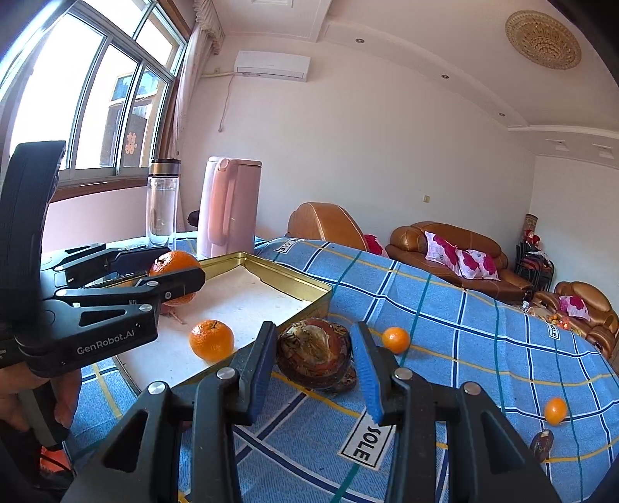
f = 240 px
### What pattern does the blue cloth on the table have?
The blue cloth has a plaid pattern of crossing lines.

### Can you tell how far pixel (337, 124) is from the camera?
224.4 centimetres

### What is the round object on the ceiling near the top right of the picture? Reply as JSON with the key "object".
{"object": "ceiling light"}

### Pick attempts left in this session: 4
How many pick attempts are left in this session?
4 pick attempts

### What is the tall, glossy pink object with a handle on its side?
It is a pink jug or kettle.

